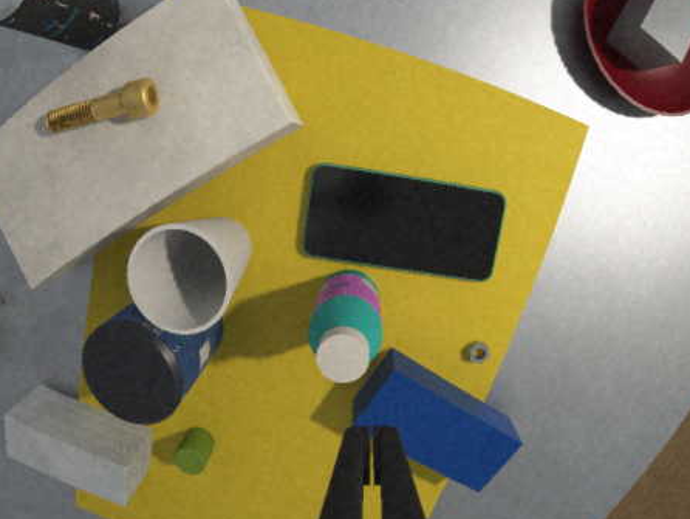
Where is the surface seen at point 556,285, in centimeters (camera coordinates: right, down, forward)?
(17.2, 2.2, 39.1)

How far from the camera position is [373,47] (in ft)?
1.16

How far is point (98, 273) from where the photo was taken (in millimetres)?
402

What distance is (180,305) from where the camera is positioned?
12.89 inches

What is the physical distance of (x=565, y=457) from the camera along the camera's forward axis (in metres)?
0.43

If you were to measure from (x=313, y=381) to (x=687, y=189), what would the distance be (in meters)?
0.36

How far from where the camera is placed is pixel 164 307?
1.035ft

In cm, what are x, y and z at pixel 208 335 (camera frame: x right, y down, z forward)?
(-10.1, 5.5, 36.2)

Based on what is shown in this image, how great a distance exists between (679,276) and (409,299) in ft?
0.81

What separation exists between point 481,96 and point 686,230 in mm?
220

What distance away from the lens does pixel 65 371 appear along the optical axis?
0.43 meters

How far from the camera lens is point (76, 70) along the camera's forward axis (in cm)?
30.3

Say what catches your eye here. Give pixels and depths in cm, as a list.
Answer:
- phone (403, 222): 37.4 cm
- cup (187, 271): 36.6 cm
- bottle (345, 326): 29.5 cm
- can (144, 366): 29.7 cm
- nut (480, 357): 40.0 cm
- box (143, 155): 31.5 cm

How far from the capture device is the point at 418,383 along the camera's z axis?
0.36 m
